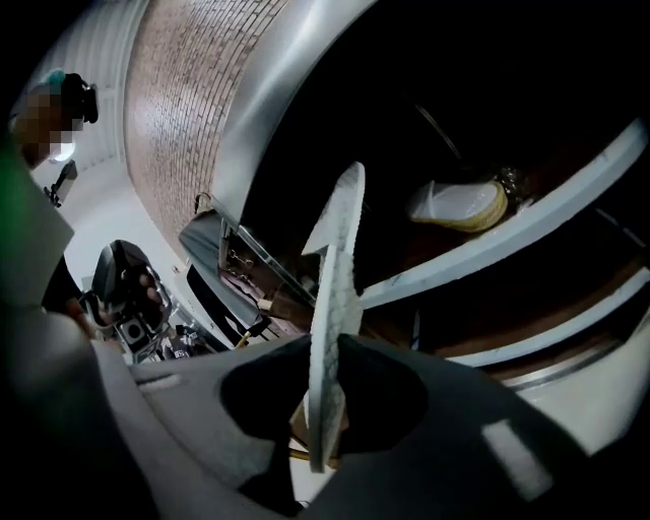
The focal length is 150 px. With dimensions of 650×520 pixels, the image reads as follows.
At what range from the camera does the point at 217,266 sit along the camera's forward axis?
549 millimetres

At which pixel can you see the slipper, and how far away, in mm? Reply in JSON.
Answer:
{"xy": [335, 265], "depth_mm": 106}

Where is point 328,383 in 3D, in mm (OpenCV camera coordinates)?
(1, 83, 87)

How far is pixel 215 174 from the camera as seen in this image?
0.177 meters

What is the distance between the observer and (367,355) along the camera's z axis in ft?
0.238

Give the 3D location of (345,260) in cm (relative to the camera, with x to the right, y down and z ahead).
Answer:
(1.3, 0.0, 10.9)

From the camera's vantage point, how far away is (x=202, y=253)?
539 mm

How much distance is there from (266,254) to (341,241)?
0.561 ft

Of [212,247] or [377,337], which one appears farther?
[212,247]

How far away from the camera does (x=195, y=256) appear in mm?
512

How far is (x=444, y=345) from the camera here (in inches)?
12.28

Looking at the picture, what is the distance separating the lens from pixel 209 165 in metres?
0.749

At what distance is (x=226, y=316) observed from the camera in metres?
0.846

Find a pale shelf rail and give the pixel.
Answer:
(504, 240)

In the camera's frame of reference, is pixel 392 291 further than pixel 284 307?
No

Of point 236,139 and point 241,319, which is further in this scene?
point 241,319

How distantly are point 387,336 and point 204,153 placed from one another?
4.390ft

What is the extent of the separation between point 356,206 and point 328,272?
5.8cm

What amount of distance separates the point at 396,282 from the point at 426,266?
4.7 cm
